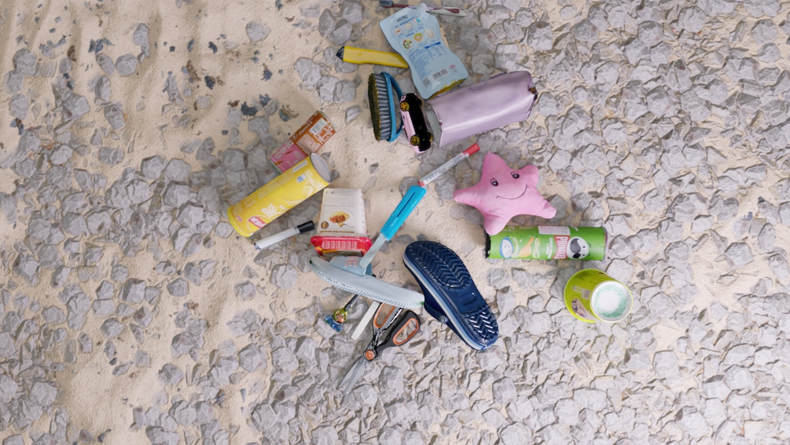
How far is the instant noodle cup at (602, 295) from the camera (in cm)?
110.6
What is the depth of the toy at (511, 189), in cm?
113.3
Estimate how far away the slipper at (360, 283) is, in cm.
111.3
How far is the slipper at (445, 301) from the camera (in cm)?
113.1
